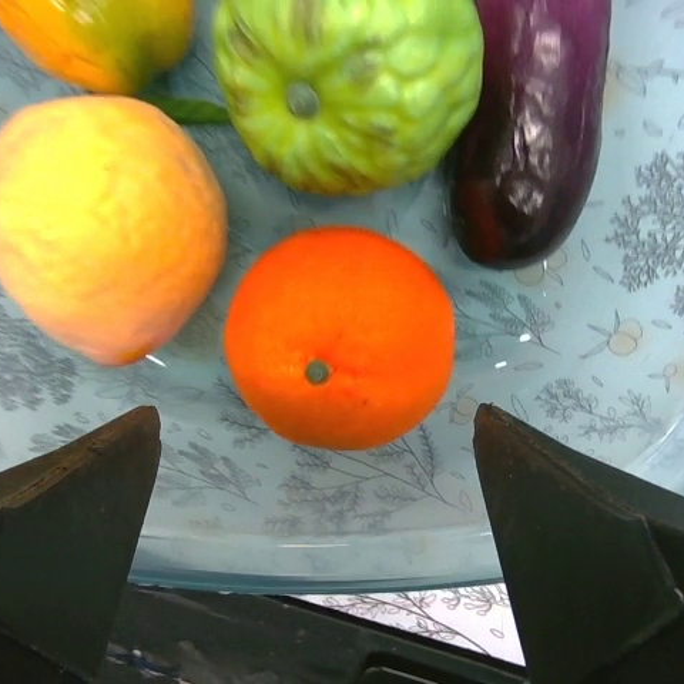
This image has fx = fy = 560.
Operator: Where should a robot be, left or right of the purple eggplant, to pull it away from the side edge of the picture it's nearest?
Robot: left
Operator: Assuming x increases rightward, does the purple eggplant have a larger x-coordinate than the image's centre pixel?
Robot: yes
